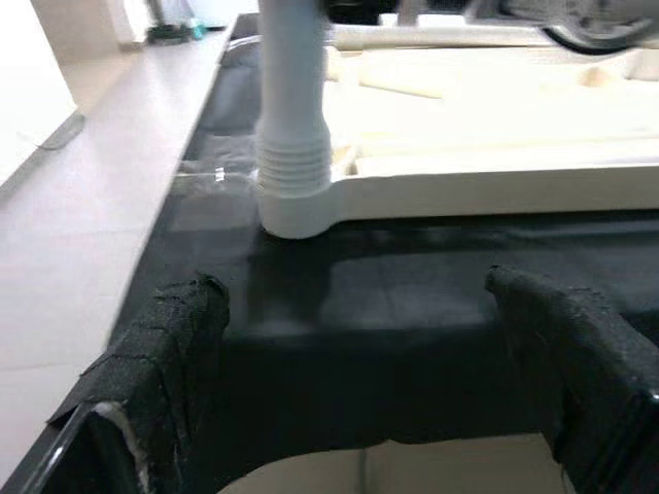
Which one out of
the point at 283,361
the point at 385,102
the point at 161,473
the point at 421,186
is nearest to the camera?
the point at 161,473

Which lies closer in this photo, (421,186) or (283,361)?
(283,361)

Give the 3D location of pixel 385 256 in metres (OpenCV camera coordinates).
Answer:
(0.031, 0.006, 0.241)

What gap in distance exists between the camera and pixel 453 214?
25.7 cm

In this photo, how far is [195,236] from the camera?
0.26 meters

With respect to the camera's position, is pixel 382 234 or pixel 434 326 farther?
pixel 382 234

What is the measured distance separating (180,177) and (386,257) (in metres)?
0.18

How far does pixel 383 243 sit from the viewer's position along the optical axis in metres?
0.25

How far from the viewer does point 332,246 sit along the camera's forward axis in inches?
9.84

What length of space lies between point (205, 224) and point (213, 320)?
18.5 cm

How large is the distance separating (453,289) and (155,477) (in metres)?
0.18

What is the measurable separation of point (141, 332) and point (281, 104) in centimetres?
16.0

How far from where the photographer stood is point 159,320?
0.07m

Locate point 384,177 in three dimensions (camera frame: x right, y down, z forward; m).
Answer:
(0.030, -0.039, 0.238)

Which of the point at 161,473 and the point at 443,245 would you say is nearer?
the point at 161,473

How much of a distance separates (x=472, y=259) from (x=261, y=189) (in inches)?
4.95

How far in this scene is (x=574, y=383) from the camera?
0.07 meters

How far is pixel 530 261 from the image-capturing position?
0.23 metres

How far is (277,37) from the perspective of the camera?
18.8cm

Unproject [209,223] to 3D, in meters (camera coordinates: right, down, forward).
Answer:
(-0.078, -0.015, 0.266)

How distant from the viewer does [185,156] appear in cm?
35.8

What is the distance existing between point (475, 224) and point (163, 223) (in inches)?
7.97

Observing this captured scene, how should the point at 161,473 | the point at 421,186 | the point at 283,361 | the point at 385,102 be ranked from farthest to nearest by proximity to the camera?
the point at 385,102 → the point at 421,186 → the point at 283,361 → the point at 161,473
